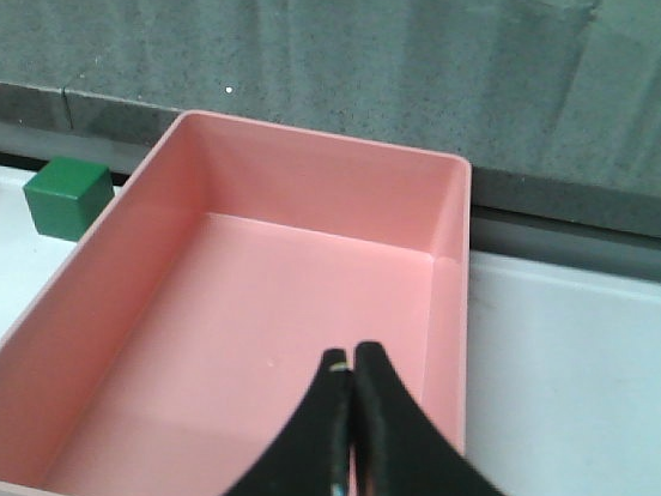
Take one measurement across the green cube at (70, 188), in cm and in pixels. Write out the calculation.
Real size: about 7.3 cm
Edges: (37, 230), (91, 163)
Apparent size = sqrt((91 - 37)^2 + (230 - 163)^2) = 86 px
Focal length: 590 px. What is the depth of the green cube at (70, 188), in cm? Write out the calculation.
Distance = focal length * real size / apparent size = 590 * 7.3 / 86 = 50.1 cm
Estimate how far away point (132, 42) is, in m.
0.58
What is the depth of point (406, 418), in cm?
8.5
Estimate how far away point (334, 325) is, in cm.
45.6
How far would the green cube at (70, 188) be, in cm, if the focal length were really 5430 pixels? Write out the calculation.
Distance = focal length * real size / apparent size = 5430 * 7.3 / 86 = 460.9 cm
